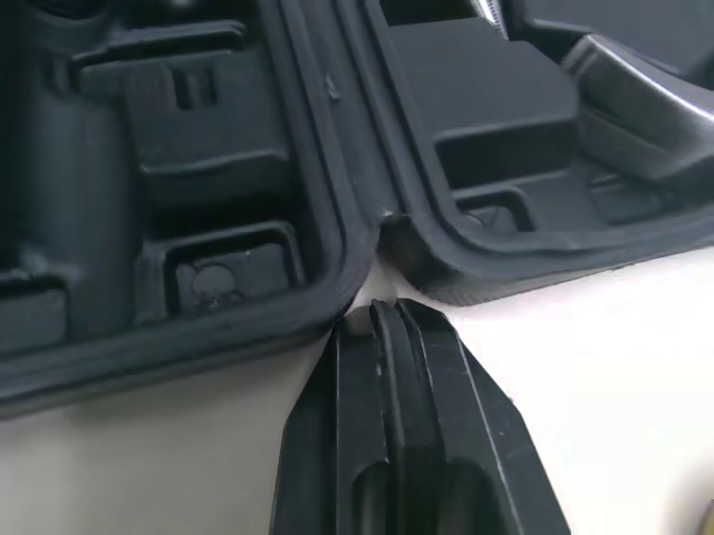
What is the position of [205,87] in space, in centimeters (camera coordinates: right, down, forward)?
(-3.3, -4.0, 9.6)

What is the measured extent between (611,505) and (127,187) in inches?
4.74

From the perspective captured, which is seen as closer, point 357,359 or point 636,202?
point 357,359

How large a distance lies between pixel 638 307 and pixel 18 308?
0.136 m

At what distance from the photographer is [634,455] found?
9.5 cm

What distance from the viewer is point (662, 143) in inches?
4.24

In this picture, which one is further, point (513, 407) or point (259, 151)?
point (259, 151)

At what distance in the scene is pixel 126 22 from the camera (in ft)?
0.340

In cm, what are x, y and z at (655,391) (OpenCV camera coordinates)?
(6.9, 2.8, 10.1)

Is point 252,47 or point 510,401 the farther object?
point 252,47

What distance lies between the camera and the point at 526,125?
3.80 inches

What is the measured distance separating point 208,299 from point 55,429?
36mm

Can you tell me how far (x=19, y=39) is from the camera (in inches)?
3.92

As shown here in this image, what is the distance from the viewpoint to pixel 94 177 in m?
0.092

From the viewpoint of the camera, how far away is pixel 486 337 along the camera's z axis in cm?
10.0

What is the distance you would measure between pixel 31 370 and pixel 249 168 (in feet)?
0.162

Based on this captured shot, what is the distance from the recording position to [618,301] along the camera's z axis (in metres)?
0.108

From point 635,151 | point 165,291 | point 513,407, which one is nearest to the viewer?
point 513,407

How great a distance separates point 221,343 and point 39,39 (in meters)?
0.091

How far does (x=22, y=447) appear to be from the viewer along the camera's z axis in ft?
0.262

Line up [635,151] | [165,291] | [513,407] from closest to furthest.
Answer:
[513,407]
[165,291]
[635,151]

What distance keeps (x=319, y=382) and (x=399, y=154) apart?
45mm

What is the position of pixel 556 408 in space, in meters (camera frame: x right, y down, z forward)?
(0.044, 0.031, 0.097)
